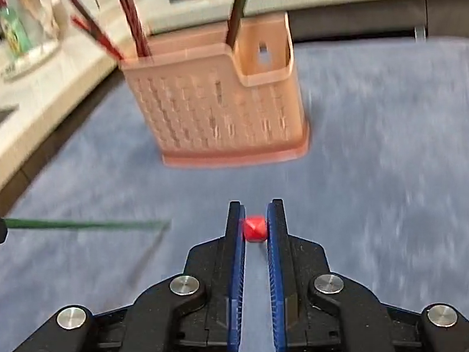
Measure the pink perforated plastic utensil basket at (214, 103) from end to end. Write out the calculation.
True span ≈ 16.4 cm
Opposite edges: (201, 26), (227, 164)
Span in the image = sqrt((227 - 201)^2 + (164 - 26)^2) = 140 px
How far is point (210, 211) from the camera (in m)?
0.377
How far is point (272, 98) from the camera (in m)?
0.377
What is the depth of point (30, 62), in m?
0.873
